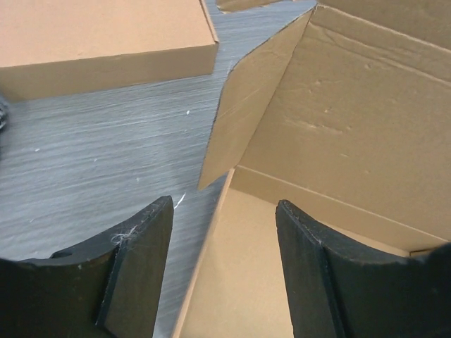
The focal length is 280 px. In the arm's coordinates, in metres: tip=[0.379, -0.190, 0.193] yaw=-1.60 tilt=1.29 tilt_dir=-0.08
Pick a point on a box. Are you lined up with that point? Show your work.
Box: at (69, 46)
Going straight down, the gripper lands at: (192, 245)
Error right in the image ≈ -0.154 m
Error up in the image ≈ 0.204 m
Image right, in the arm's axes = (cos(yaw), sin(yaw)) = (cos(-1.60), sin(-1.60)) = (-0.029, -1.000)
Image up, in the arm's axes = (-sin(yaw), cos(yaw)) = (1.000, -0.029)
Move = error right × image right + error up × image up = -0.154 × (-0.029, -1.000) + 0.204 × (1.000, -0.029) = (0.208, 0.148) m
Target = tip + move = (0.379, -0.190) + (0.208, 0.148) = (0.587, -0.042) m
Distance to move = √(0.208² + 0.148²) = 0.255 m
Lined up (within 0.02 m)? 0.255 ≥ 0.02, so no
